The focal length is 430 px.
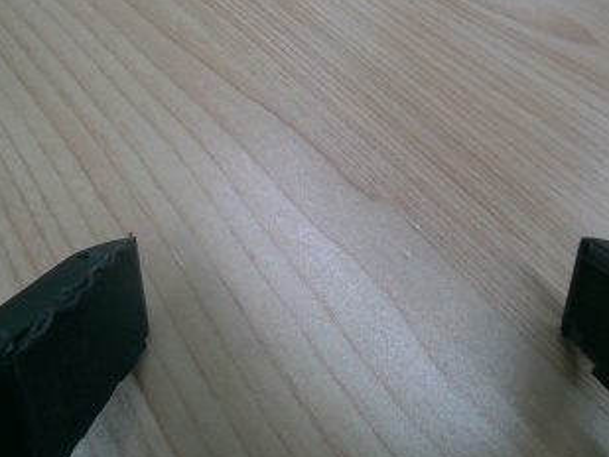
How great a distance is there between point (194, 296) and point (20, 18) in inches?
4.67

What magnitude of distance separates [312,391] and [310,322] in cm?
1.5

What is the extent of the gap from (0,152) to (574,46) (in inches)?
6.82

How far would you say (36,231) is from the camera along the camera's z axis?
0.355 ft

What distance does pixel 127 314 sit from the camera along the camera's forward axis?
0.076 meters

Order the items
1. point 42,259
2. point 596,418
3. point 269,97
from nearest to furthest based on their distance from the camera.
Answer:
point 596,418
point 42,259
point 269,97

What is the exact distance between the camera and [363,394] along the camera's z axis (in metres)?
0.089

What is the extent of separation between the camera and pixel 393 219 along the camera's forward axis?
0.107m

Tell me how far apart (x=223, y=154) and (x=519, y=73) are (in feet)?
0.300

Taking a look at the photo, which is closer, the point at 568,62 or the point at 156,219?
the point at 156,219

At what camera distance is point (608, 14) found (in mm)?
138

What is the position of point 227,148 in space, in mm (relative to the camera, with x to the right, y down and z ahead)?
(-21, -22, 118)

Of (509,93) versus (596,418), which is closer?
(596,418)

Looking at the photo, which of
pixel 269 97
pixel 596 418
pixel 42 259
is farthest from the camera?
pixel 269 97

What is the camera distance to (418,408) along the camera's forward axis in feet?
0.286

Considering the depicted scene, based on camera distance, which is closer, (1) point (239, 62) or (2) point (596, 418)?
(2) point (596, 418)

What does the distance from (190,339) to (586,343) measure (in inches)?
3.16

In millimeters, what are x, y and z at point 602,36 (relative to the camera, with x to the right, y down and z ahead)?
(96, -62, 134)

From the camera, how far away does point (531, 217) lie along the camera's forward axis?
0.347 feet

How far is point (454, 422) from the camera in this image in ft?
0.281

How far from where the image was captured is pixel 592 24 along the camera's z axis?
0.447 ft

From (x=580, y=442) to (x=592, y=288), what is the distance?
3.3 centimetres

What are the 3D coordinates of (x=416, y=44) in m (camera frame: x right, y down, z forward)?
(0.035, -0.058, 0.134)
